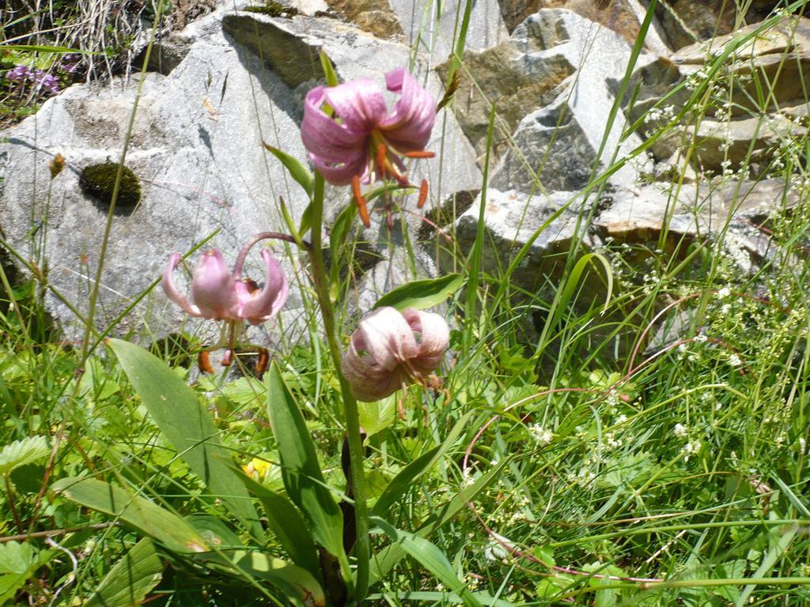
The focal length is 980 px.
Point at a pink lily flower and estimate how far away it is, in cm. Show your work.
Pixel: (366, 130)
Edges: (309, 153), (434, 104)
Span in the image = √((434 − 309)² + (153 − 104)²) = 134 px
Real span ≈ 5.3 cm
Depth = focal length × real span ÷ span in the image = 980 × 5.3 ÷ 134 = 38.8 cm
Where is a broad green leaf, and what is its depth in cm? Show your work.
Pixel: (303, 468)
Edges: (269, 369), (345, 578)
Span in the image = √((345 − 269)² + (578 − 369)²) = 222 px
Real span ≈ 9.9 cm
Depth = focal length × real span ÷ span in the image = 980 × 9.9 ÷ 222 = 43.7 cm
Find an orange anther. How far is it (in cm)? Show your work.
Pixel: (361, 201)
Edges: (353, 176), (368, 227)
Span in the image = √((368 − 353)² + (227 − 176)²) = 53 px
Real span ≈ 2.0 cm
Depth = focal length × real span ÷ span in the image = 980 × 2.0 ÷ 53 = 37.0 cm
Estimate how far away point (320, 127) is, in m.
0.376
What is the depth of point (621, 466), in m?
0.513
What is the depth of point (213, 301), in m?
0.410
